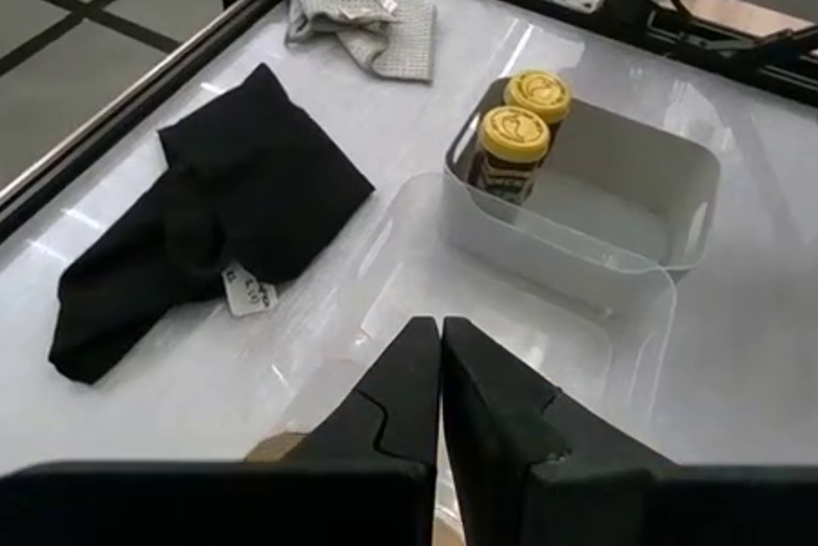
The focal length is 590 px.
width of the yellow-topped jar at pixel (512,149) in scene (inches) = 1.9
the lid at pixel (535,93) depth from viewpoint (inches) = 17.3
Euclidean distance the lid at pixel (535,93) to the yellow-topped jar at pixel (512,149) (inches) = 2.5
